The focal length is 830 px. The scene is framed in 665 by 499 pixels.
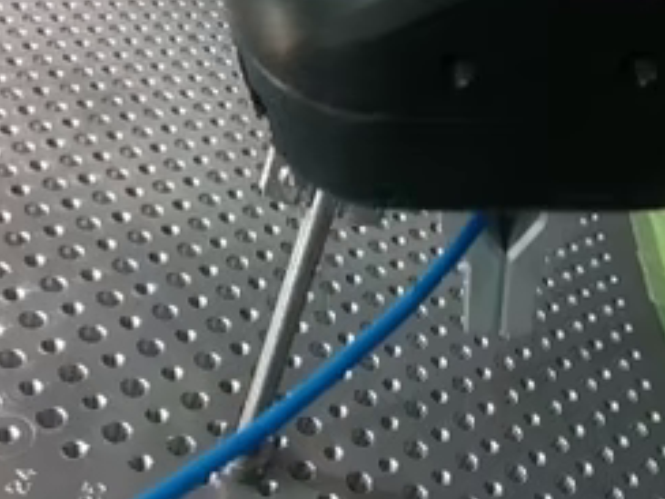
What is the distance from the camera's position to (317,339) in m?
0.33

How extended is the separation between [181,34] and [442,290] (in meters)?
0.24

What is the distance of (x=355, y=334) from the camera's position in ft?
1.12

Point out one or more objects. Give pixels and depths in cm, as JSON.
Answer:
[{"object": "thin upright post", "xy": [287, 317], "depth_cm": 23.5}]

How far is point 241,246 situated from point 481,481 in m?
0.15

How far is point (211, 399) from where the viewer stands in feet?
0.96

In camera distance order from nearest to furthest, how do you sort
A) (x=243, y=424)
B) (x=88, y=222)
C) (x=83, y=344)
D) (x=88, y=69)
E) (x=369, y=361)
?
(x=243, y=424) < (x=83, y=344) < (x=369, y=361) < (x=88, y=222) < (x=88, y=69)

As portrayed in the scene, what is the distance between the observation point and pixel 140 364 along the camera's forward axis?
29.9cm

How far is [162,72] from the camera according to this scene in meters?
0.47

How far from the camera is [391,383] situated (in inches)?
12.80

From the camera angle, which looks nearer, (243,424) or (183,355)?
(243,424)

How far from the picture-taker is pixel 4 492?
0.815ft

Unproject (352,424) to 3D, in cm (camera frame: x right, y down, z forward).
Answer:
(0.7, 6.4, 30.1)

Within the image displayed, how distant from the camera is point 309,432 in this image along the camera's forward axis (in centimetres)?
30.0

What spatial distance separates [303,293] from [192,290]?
4.54 inches

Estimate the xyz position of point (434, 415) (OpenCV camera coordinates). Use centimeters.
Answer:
(3.9, 6.4, 31.5)

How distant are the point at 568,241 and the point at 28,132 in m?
0.27

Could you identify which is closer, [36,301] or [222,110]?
[36,301]
